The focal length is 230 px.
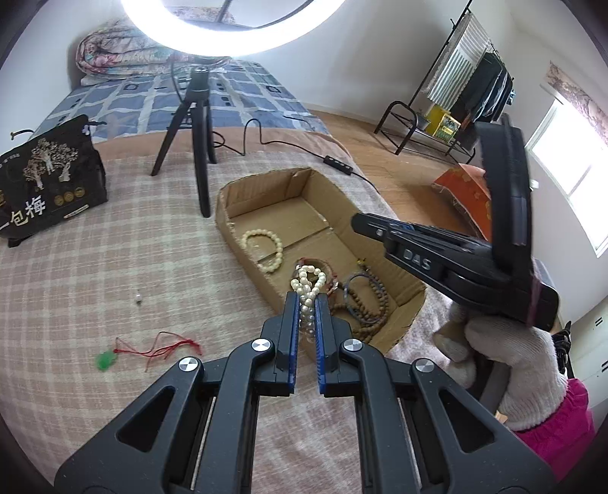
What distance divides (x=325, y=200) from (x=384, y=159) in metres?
1.362

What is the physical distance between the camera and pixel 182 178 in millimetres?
339

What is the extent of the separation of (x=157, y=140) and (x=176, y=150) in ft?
0.203

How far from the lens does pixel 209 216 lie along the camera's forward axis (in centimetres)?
31.2

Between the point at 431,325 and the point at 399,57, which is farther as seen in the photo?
the point at 399,57

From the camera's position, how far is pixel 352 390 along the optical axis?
6.6cm

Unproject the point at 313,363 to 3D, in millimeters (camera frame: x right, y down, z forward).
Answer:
(10, 137, 235)

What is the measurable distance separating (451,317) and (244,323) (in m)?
0.202

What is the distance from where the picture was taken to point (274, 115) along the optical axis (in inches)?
24.52

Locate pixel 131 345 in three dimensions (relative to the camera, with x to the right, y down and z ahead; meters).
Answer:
(-0.179, 0.108, 0.174)

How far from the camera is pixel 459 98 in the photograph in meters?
1.560

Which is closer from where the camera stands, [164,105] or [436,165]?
[164,105]

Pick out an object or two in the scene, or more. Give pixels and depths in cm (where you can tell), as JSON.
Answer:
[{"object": "cardboard box", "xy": [224, 201]}, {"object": "black printed bag", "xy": [46, 190]}, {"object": "white pearl bracelet", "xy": [308, 289]}, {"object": "cream bead bracelet", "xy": [264, 247]}, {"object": "black tripod", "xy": [200, 125], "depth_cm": 25.1}]

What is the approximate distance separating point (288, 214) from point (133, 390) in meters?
0.316

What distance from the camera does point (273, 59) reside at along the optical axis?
121.4 centimetres

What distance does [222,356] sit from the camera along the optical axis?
20.8cm

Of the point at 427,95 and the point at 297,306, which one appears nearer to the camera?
the point at 297,306

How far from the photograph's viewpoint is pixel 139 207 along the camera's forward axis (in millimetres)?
275
